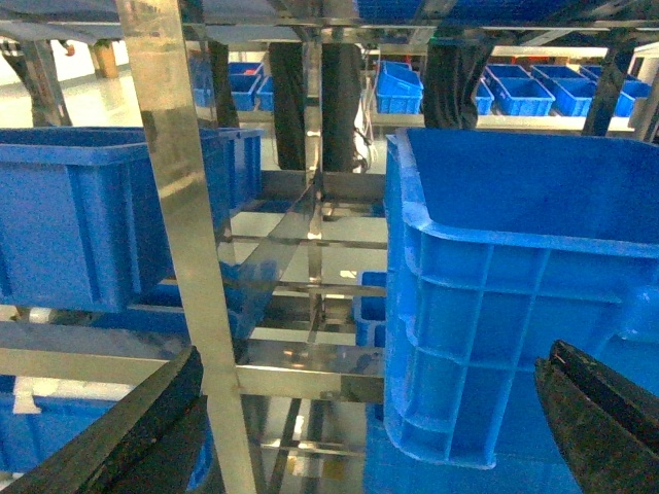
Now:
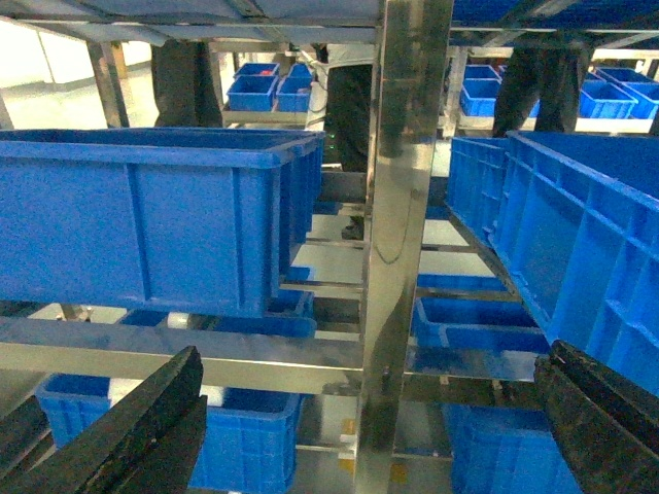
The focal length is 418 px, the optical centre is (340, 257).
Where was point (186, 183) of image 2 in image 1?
[25, 180]
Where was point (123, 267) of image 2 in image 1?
out of view
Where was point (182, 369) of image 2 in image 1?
on the gripper
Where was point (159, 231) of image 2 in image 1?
[6, 226]
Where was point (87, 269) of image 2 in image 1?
out of view
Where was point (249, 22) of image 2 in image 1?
hidden
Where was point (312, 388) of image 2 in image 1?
hidden
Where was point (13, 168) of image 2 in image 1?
out of view
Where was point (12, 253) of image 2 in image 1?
out of view
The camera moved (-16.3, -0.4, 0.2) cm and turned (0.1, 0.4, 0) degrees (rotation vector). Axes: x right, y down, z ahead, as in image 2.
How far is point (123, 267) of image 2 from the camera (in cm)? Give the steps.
Same point in image 1: out of view, so can't triangulate
Estimated depth ≈ 43.6 cm
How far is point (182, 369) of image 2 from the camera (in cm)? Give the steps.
Same point in image 1: it moves with the camera, so can't triangulate
Estimated depth ≈ 8.7 cm
